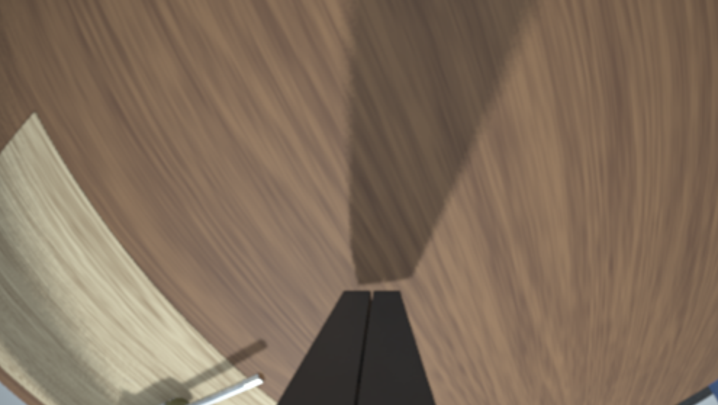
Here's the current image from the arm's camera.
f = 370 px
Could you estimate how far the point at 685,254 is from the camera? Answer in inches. Roughly 4.1 inches from the viewpoint.
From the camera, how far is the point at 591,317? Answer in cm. Close to 12.1 centimetres.
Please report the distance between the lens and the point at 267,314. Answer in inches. Depth: 4.7 inches.
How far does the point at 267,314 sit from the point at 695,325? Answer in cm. Just about 21.3 centimetres.
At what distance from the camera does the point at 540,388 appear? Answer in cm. 14.9 centimetres or so.
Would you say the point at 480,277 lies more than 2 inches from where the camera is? yes
